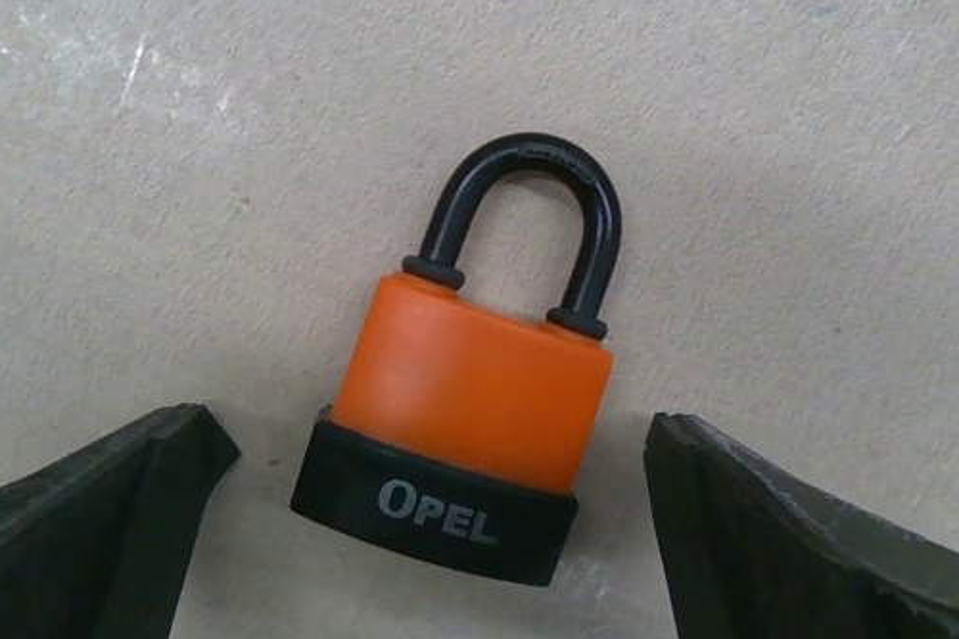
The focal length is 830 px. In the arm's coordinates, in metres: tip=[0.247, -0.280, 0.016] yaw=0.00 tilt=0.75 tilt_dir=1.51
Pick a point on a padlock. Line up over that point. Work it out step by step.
Padlock: at (459, 403)
Spot straight below the gripper: (424, 430)
Gap right in the picture ≈ 0.006 m
Gap up in the picture ≈ 0.008 m
Picture right, in the arm's axes = (cos(yaw), sin(yaw)) = (cos(0.00), sin(0.00)) = (1.000, 0.000)
Picture up, in the arm's axes = (-sin(yaw), cos(yaw)) = (0.000, 1.000)
Move = gap right × picture right + gap up × picture up = 0.006 × (1.000, 0.000) + 0.008 × (0.000, 1.000) = (0.006, 0.008) m
New position = tip + move = (0.247, -0.280) + (0.006, 0.008) = (0.253, -0.272) m
Distance to move = √(0.006² + 0.008²) = 0.010 m
Lined up before the move (within 0.02 m)? 0.010 < 0.02, so yes
